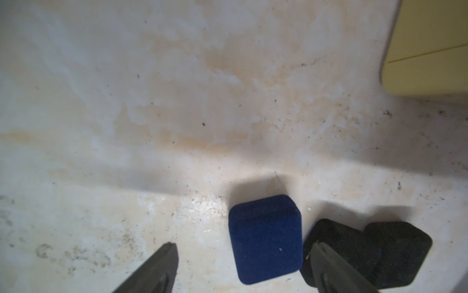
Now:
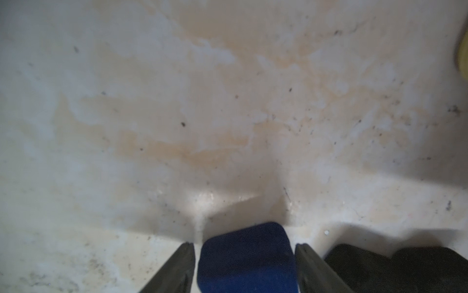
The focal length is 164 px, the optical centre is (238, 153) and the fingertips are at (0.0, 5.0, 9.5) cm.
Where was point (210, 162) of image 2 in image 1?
[221, 151]
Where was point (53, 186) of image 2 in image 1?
[107, 170]
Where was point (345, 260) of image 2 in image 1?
[324, 229]
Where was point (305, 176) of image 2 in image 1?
[289, 162]
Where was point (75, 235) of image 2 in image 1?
[115, 211]
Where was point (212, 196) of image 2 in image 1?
[222, 179]
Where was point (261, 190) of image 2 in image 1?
[258, 173]
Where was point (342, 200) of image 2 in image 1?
[318, 181]
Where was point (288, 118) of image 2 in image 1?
[275, 120]
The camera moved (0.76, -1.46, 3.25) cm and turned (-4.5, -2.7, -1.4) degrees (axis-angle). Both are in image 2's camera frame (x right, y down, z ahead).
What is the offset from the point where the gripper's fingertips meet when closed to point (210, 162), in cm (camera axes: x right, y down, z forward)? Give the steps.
Same point in image 1: (221, 151)
Lens distortion: small
Corrected for the turn = (221, 151) rotated by (4.5, 2.7, 1.4) degrees = (229, 138)
Disparity in y = 138 − 162 = -24 px
Pixels from centre = 138 − 153 = -15 px
Depth = (focal length × move down − pixels from centre × move ahead) / disparity = (164 × (-1.46) − (-15) × 3.25) / (-24) = (-239.44 − (-48.75)) / (-24) = -190.69 / (-24) = 7.9 cm
Right of the camera = (x − centre x) × depth / focal length = (210 − 238) × 7.9 / 164 = -1.3 cm
Down from the camera = (y − centre y) × depth / focal length = (162 − 153) × 7.9 / 164 = 0.4 cm
From the fingertips = (right, down, depth) − fingertips = (-1.3, 0.4, 7.9) − (0.0, 5.0, 9.5) = (-1.3, -4.6, -1.6) cm
Would closing now pinch that exact spot? no
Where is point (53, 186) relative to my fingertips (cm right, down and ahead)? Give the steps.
Same point in image 1: (107, 170)
Lens distortion: small
Corrected for the turn = (107, 170) rotated by (4.5, 2.7, 1.4) degrees = (120, 154)
Disparity in x = 120 − 53 = 67 px
Pixels from centre = 120 − 238 = -118 px
Depth = (focal length × move right − pixels from centre × move ahead) / disparity = (164 × 0.76 − (-118) × 3.25) / 67 = (124.64 − (-383.5)) / 67 = 508.14 / 67 = 7.6 cm
Right of the camera = (x − centre x) × depth / focal length = (53 − 238) × 7.6 / 164 = -8.6 cm
Down from the camera = (y − centre y) × depth / focal length = (186 − 153) × 7.6 / 164 = 1.5 cm
From the fingertips = (right, down, depth) − fingertips = (-8.6, 1.5, 7.6) − (0.0, 5.0, 9.5) = (-8.6, -3.5, -1.9) cm
Would closing now pinch that exact spot? no
